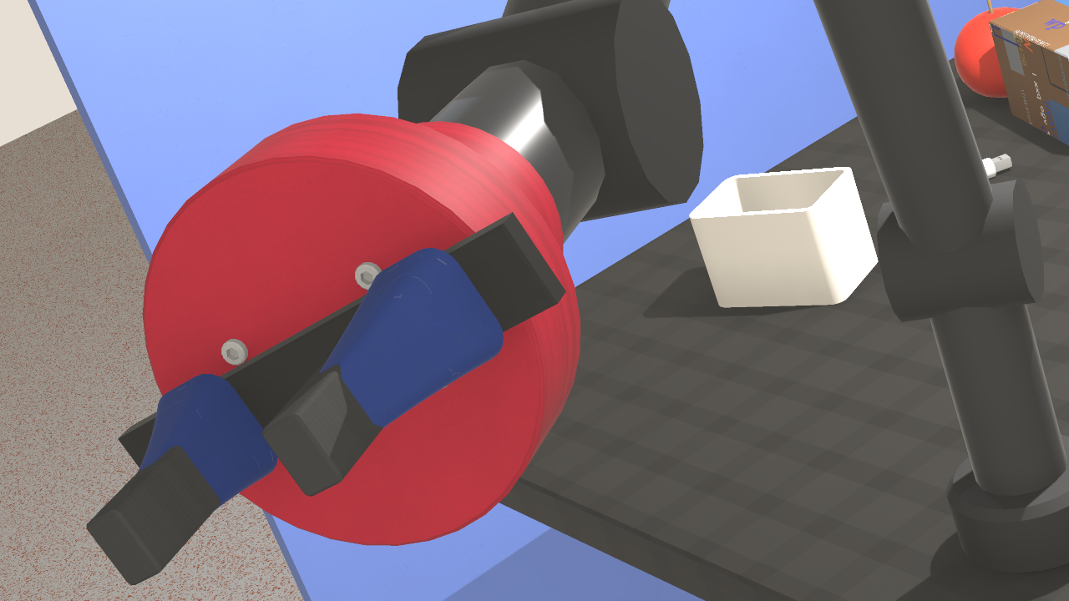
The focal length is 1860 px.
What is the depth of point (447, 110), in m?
0.411
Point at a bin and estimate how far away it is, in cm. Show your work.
Position in the image: (785, 240)
Endpoints: (778, 172), (788, 305)
Size in pixels = √((788 − 778)² + (305 − 172)²) = 133 px
True size ≈ 8.9 cm
Distance from the camera = focal length × true size / size in pixels = 1860 × 8.9 / 133 = 124.5 cm
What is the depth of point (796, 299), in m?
1.152
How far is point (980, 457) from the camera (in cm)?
82.5
